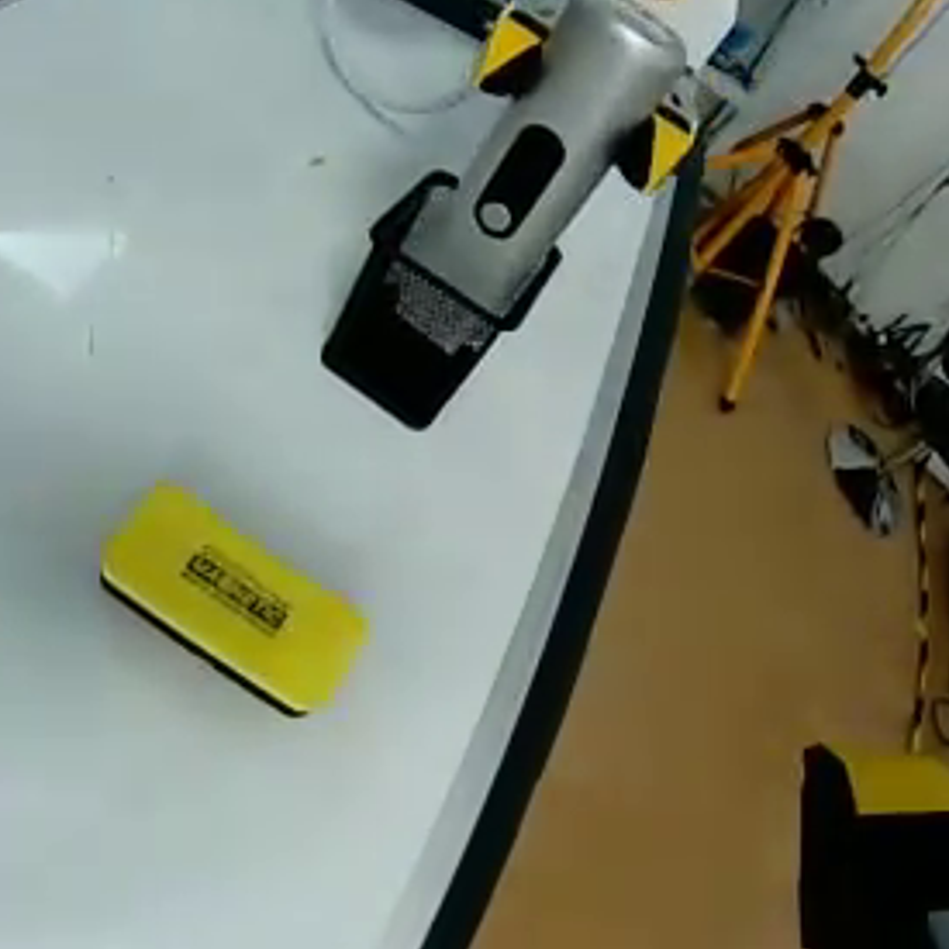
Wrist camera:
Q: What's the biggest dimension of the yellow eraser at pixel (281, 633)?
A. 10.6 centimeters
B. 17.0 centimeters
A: A. 10.6 centimeters
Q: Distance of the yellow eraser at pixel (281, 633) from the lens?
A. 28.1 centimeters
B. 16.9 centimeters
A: A. 28.1 centimeters
